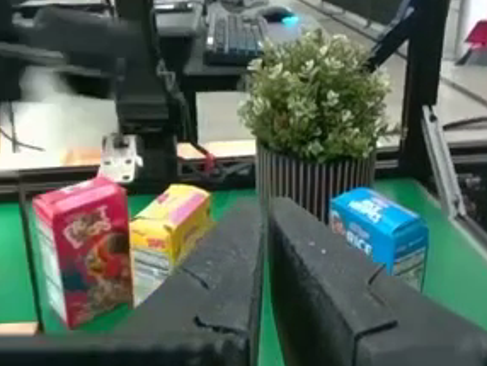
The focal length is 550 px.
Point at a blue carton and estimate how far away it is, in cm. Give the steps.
Pixel: (382, 228)
Opposite edges: (339, 196), (424, 259)
Span in the image = √((424 − 339)² + (259 − 196)²) = 106 px
Physical span ≈ 8.2 cm
Depth = focal length × physical span / span in the image = 550 × 8.2 / 106 = 42.5 cm
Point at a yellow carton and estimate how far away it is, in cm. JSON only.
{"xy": [172, 222], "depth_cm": 44.4}
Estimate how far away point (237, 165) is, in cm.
78.9
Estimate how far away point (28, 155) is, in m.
0.85
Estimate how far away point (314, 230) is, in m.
0.09
